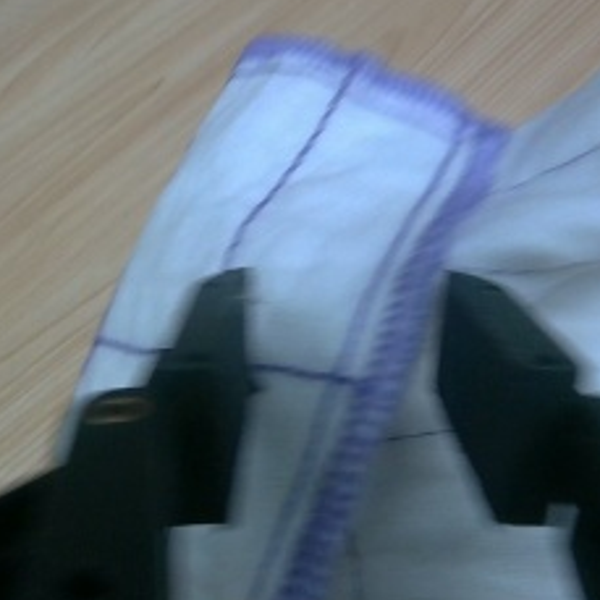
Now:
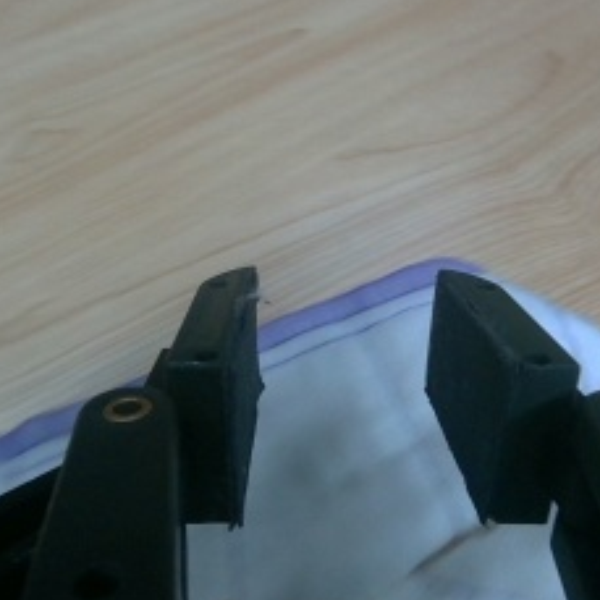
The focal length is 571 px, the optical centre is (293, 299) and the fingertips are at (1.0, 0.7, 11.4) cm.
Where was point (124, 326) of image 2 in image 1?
[17, 380]
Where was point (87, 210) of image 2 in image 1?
out of view
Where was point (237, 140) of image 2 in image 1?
[107, 193]
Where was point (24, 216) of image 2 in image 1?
out of view
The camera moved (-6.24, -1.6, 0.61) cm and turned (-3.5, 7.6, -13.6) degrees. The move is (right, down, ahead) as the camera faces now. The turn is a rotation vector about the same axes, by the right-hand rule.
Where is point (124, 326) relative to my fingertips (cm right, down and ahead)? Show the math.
Same point in image 1: (17, 380)
Lens distortion: small
Corrected for the turn = (17, 380) rotated by (3.5, -7.6, 13.6) degrees = (-90, 268)
Disparity in x = -90 - 124 = -214 px
Pixels from centre = -90 - 293 = -383 px
Depth = (focal length × move right - pixels from centre × move ahead) / disparity = (571 × (-6.24) - (-383) × 0.61) / (-214) = (-3563.04 - (-233.63)) / (-214) = -3329.41 / (-214) = 15.6 cm
Right of the camera = (x - centre x) × depth / focal length = (124 - 293) × 15.6 / 571 = -4.6 cm
Down from the camera = (y - centre y) × depth / focal length = (326 - 299) × 15.6 / 571 = 0.7 cm
From the fingertips = (right, down, depth) - fingertips = (-4.6, 0.7, 15.6) - (1.0, 0.7, 11.4) = (-5.6, 0.0, 4.2) cm
Between the fingers? no
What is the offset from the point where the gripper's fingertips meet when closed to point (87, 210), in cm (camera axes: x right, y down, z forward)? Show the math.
Same point in image 1: out of view, so can't triangulate
Depth by eye ≈ 17.1 cm
Right of the camera = (x - centre x) × depth / focal length = (87 - 293) × 17.1 / 571 = -6.2 cm
Down from the camera = (y - centre y) × depth / focal length = (210 - 299) × 17.1 / 571 = -2.7 cm
From the fingertips = (right, down, depth) - fingertips = (-6.2, -2.7, 17.1) - (1.0, 0.7, 11.4) = (-7.2, -3.4, 5.7) cm
Between the fingers? no
